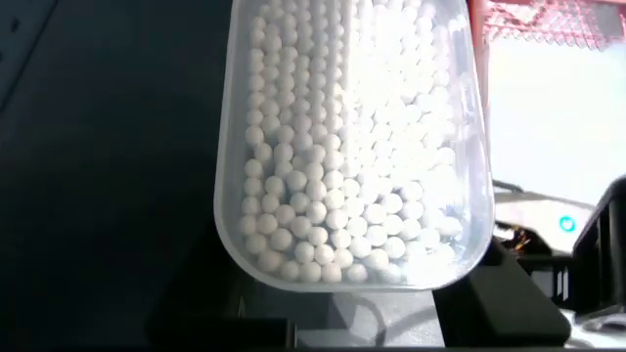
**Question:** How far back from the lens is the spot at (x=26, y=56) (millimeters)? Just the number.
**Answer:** 212

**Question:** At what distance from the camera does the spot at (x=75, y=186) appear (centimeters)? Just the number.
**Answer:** 19.2

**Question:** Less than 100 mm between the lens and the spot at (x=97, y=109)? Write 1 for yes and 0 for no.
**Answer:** 0

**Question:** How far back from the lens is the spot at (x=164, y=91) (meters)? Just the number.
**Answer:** 0.218

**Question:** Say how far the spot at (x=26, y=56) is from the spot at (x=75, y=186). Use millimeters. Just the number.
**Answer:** 99

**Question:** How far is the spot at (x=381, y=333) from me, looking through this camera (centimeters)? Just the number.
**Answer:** 18.2

